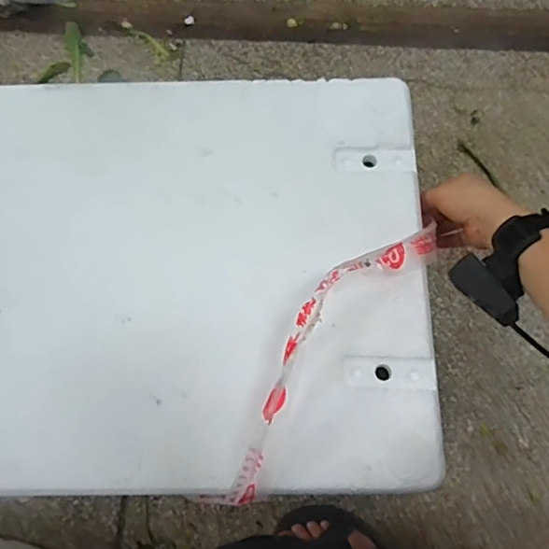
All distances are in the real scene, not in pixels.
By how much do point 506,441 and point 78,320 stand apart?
57.3cm

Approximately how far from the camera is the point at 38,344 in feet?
1.670

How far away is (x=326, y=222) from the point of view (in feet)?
1.782

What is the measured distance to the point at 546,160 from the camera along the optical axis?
33.26 inches

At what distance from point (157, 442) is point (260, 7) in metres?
0.782

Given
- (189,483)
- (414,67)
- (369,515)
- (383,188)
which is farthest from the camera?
(414,67)

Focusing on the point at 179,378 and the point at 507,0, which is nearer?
the point at 179,378

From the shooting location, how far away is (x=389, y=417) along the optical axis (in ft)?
1.582

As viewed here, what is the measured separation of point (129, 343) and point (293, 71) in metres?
0.595

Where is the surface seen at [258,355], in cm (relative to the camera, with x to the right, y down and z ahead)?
(-1.5, 7.6, 50.3)

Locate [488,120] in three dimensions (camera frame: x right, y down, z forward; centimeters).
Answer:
(34.6, -24.8, 86.7)

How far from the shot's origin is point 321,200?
55.1 centimetres

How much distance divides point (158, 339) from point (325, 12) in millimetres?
703

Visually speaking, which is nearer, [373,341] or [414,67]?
[373,341]

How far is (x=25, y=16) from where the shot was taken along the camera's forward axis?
0.944m

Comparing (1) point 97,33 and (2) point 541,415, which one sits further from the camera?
(1) point 97,33

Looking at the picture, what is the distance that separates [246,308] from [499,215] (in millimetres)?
253

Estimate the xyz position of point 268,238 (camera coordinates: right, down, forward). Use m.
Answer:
(-0.006, -0.036, 0.537)

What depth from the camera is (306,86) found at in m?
0.583

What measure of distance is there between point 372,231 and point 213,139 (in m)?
0.192

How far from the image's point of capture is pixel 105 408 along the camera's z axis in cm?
49.1

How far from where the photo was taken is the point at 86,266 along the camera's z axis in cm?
53.0

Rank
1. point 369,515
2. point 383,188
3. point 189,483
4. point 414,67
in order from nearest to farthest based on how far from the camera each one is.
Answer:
point 189,483 < point 383,188 < point 369,515 < point 414,67
